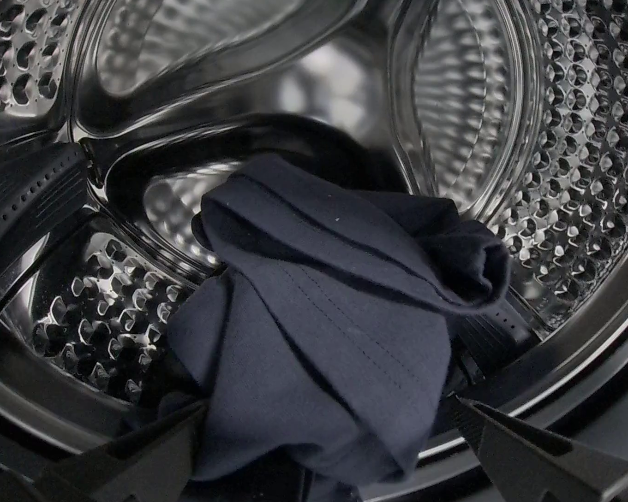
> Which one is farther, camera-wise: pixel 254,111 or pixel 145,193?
Pixel 145,193, by depth.
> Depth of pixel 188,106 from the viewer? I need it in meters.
About 0.173 m from the camera.
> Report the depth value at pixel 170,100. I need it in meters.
Its depth is about 0.169 m.
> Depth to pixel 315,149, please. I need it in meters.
The depth is 0.203 m.
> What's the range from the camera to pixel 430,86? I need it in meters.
About 0.182 m from the camera.
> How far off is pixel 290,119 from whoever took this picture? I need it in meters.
Estimated at 0.186 m.
